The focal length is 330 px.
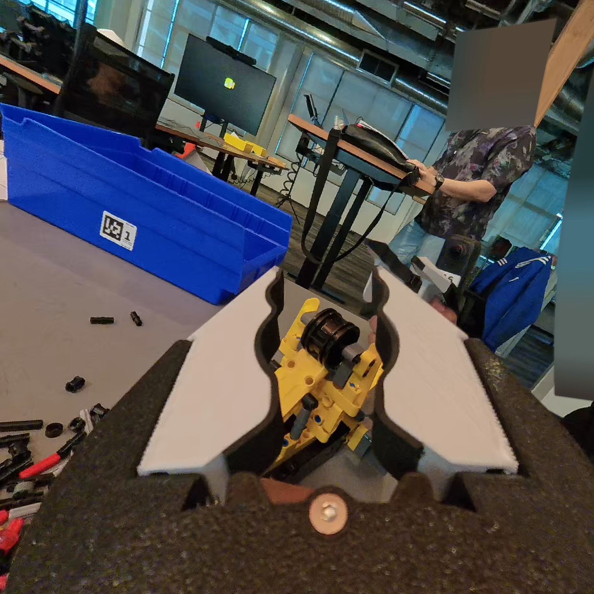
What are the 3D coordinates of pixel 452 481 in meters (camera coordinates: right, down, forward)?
(0.030, 0.035, 0.059)

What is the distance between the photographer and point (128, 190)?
1.203 feet

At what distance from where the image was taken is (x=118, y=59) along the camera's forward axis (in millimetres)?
1686

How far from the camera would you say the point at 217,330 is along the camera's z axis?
99mm

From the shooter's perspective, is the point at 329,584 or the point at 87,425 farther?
the point at 87,425

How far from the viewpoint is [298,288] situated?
1.842 ft

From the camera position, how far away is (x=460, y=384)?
0.075m

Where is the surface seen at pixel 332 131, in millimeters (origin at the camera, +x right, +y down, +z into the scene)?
(170, -730, 1479)

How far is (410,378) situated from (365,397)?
121 mm

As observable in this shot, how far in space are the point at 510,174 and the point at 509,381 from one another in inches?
73.56

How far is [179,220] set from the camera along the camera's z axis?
36.3cm

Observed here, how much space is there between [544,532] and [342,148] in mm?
1631

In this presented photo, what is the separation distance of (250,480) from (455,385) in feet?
0.165

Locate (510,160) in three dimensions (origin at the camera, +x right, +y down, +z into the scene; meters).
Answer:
(1.051, -0.662, 1.519)

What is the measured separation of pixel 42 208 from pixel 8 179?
44mm

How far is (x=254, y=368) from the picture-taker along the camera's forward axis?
8.5 cm

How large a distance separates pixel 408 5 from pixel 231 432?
4928 mm

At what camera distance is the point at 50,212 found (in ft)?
1.331

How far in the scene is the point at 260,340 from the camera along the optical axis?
96mm
